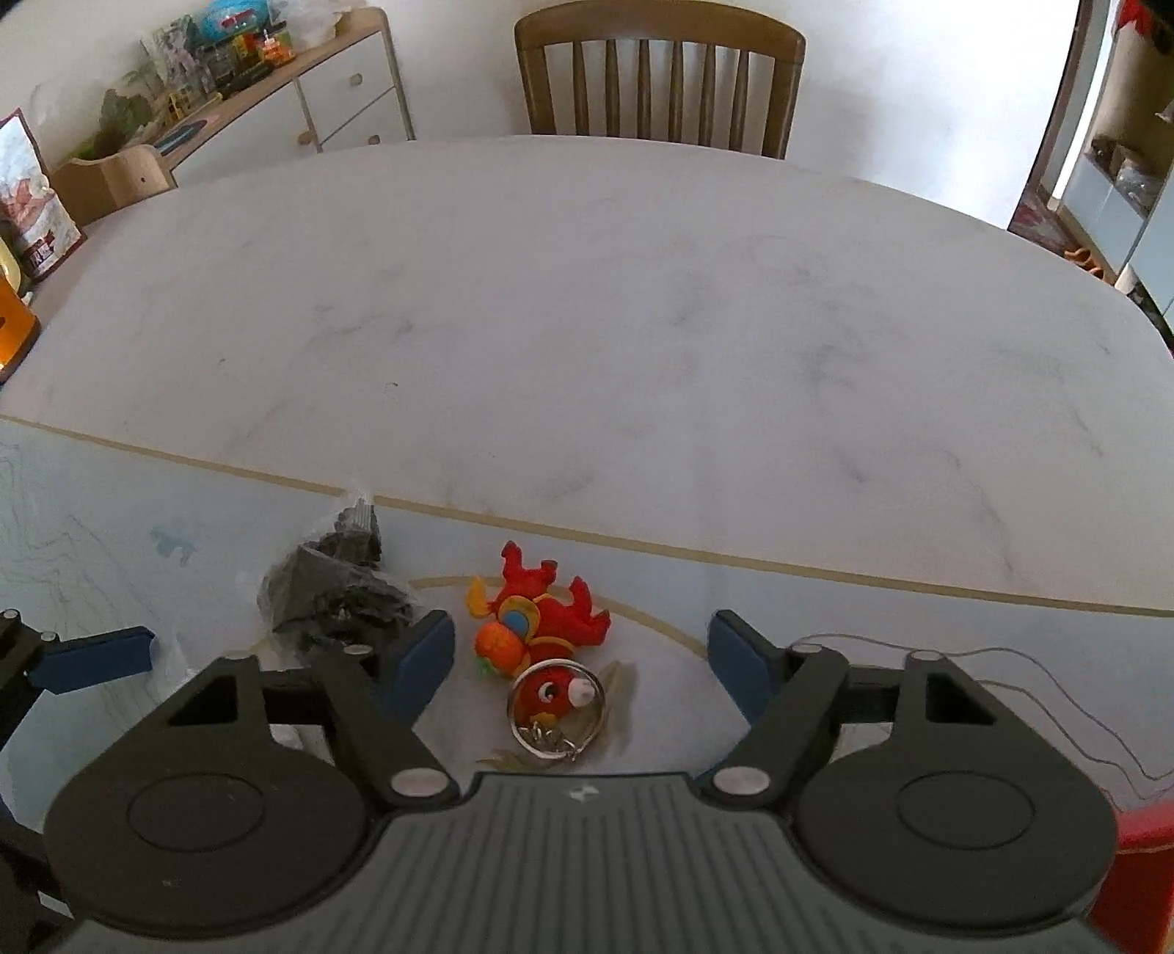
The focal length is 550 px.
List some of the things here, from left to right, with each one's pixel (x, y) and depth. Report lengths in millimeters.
- clear plastic bag: [331, 588], 150 mm
- red toy keychain: [528, 626], 155 mm
- wooden chair: [712, 25], 593 mm

